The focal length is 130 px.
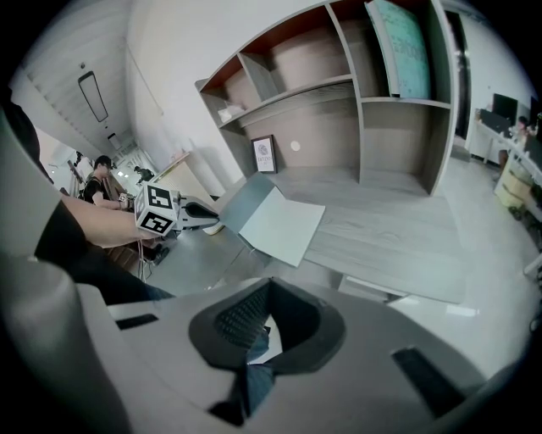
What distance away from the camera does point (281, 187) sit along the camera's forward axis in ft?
1.847

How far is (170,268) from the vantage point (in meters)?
1.145

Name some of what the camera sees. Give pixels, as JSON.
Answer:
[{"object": "desk", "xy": [397, 229]}]

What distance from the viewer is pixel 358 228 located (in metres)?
0.298

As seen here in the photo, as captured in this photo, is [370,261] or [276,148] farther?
[276,148]

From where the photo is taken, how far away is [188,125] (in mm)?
869

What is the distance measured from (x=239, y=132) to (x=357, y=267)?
31.63 inches

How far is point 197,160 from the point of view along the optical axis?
125.1 cm

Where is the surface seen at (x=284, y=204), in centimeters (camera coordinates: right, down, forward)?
(5.0, -3.7, 46.2)

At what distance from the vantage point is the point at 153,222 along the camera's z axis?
0.642 ft

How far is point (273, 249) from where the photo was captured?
13.59 inches

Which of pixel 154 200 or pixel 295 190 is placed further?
pixel 295 190

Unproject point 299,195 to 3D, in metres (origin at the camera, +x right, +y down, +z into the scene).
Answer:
(0.108, -0.075, 0.481)

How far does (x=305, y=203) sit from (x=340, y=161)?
290 millimetres

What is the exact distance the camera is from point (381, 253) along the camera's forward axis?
9.13 inches

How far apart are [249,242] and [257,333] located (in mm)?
323

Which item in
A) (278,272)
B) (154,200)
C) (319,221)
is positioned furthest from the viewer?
(278,272)

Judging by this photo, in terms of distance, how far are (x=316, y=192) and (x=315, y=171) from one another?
16.2 centimetres
